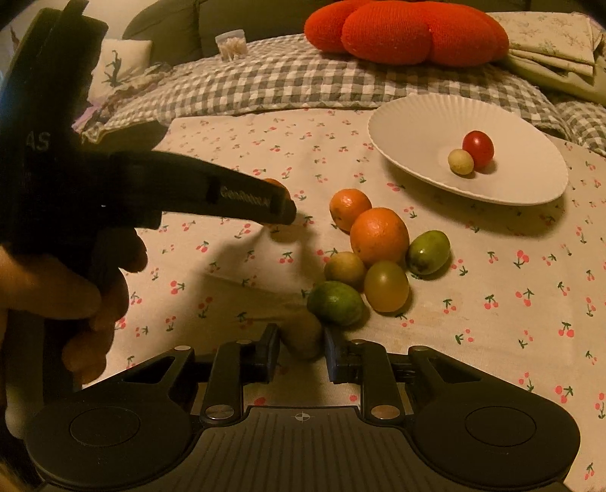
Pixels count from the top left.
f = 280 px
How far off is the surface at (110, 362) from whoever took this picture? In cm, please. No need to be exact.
Roughly 19 cm from the viewpoint.
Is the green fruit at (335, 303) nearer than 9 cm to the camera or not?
no
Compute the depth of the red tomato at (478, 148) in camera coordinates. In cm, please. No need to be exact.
I'd estimate 22 cm.
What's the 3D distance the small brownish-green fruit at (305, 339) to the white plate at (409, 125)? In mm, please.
About 263 mm, straight-line.
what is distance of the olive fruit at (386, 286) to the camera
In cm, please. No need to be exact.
The olive fruit at (386, 286) sits about 16 cm away.
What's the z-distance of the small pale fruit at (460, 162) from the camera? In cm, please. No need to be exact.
Roughly 23 cm.
